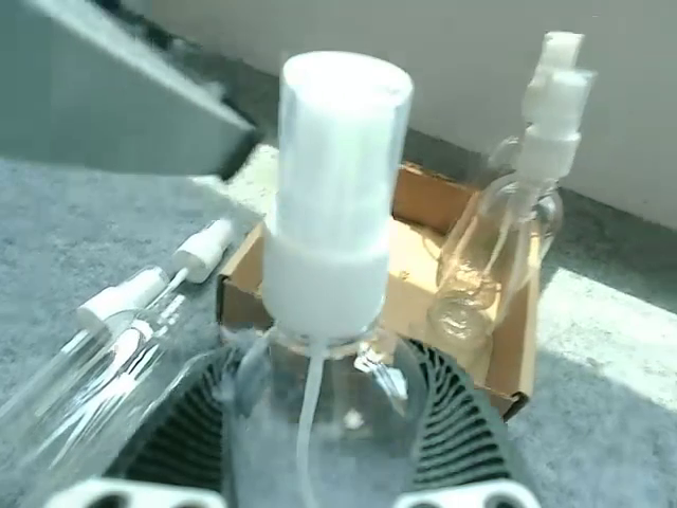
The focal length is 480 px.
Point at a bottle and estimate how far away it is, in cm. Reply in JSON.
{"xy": [488, 270], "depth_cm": 25.2}
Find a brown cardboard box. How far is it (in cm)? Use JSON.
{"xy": [428, 200], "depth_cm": 33.6}
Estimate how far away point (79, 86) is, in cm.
10.8
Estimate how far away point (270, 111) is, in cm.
43.1
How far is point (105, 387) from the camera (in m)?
0.218
